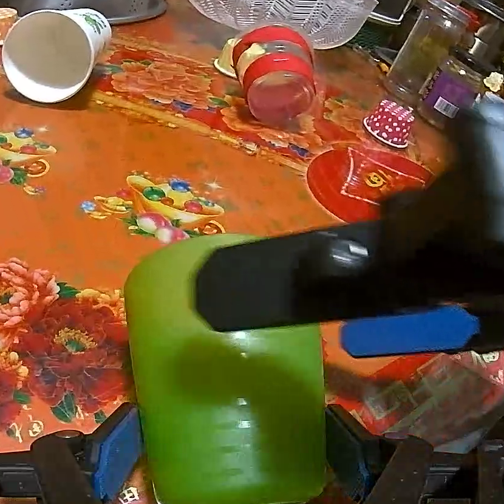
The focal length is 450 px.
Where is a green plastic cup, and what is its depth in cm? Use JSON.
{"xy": [224, 384], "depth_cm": 12.8}
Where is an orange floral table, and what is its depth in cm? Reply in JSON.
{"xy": [61, 219], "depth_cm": 22.7}
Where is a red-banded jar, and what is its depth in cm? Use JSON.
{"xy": [280, 71], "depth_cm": 29.9}
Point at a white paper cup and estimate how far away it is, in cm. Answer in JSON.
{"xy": [51, 53], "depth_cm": 25.7}
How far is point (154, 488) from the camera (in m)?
0.134
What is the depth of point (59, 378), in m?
0.177
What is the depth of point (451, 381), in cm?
24.0
